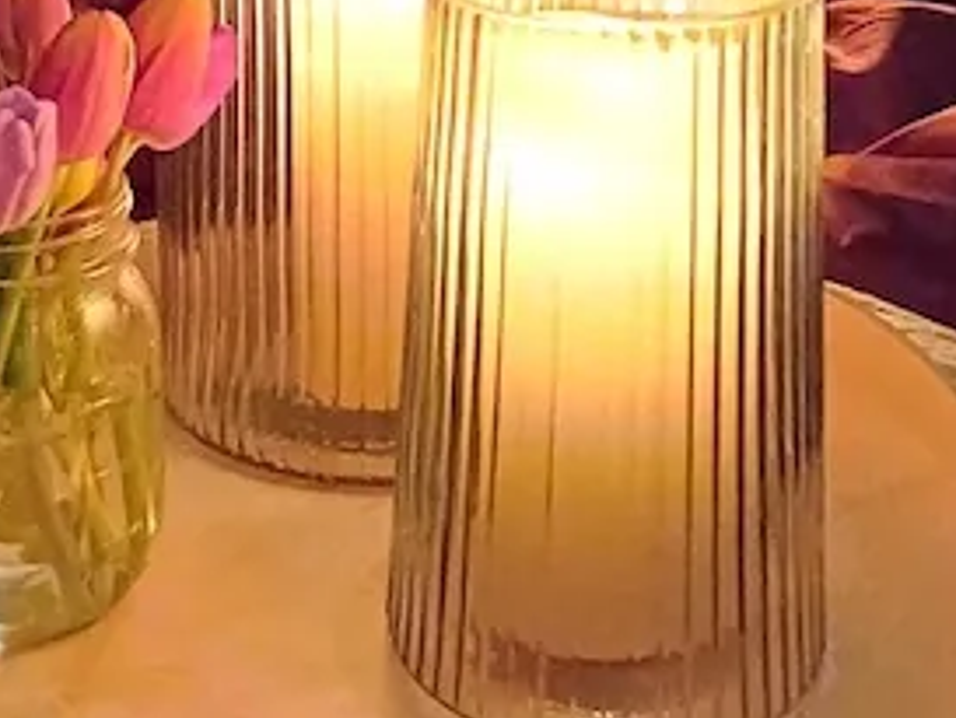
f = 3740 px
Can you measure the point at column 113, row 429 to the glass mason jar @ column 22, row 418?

34 millimetres

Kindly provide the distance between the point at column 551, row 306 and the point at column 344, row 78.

183 millimetres

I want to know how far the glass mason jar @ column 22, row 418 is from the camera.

1184 millimetres

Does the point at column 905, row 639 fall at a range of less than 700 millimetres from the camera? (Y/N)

N

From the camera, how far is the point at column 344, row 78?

1275 millimetres

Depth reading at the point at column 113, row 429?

1203 millimetres

